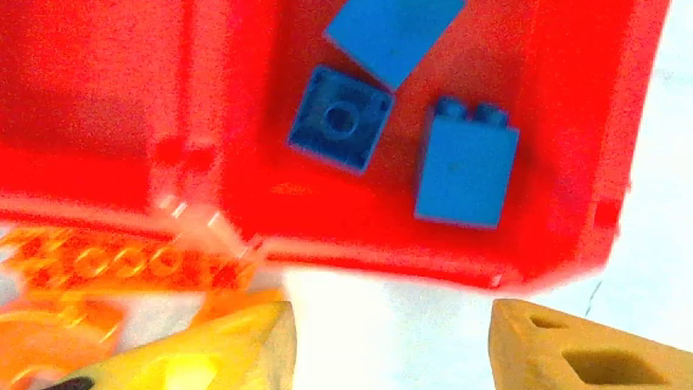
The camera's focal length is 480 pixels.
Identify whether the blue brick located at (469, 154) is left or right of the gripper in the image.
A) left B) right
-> B
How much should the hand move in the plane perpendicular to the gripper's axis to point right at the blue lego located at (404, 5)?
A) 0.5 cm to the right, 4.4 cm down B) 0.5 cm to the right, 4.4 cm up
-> B
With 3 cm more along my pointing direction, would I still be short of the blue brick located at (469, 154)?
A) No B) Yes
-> B
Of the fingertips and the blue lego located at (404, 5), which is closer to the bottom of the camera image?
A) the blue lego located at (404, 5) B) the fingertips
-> B
